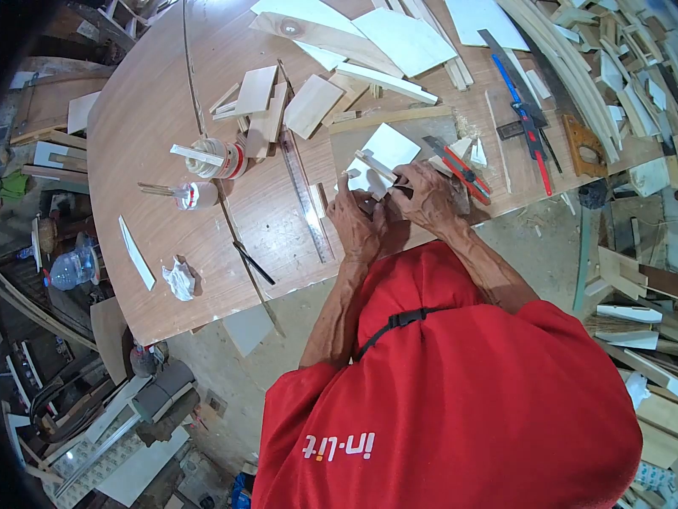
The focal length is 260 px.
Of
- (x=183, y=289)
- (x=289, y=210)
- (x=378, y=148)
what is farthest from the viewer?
(x=183, y=289)

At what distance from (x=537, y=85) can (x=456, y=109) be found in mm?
205

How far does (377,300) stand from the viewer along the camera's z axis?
0.417 meters

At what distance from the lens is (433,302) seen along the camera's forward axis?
1.163 feet

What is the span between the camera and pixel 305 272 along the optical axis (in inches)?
21.93

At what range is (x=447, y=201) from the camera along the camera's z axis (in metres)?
0.386

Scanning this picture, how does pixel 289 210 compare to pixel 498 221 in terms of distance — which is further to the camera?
pixel 498 221

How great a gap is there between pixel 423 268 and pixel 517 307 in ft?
0.575

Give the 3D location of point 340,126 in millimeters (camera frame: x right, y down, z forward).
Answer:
(-2, -242, 455)

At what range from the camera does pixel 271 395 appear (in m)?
0.350

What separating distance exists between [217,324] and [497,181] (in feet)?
6.116

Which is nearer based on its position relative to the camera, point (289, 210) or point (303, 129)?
point (303, 129)

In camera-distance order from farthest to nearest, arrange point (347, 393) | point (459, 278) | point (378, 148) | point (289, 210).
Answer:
1. point (289, 210)
2. point (378, 148)
3. point (459, 278)
4. point (347, 393)

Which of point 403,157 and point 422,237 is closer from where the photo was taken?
point 403,157

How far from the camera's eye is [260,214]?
21.89 inches

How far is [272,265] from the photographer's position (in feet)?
1.884

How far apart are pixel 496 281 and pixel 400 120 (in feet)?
1.079

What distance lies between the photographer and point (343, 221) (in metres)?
0.425

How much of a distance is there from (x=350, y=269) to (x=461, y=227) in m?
0.194

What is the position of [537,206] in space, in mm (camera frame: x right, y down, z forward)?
(1021, -266, 1050)

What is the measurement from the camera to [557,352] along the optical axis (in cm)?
17.5

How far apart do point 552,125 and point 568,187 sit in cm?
14.0

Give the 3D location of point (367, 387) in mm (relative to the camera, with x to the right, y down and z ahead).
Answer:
(27, 138, 246)
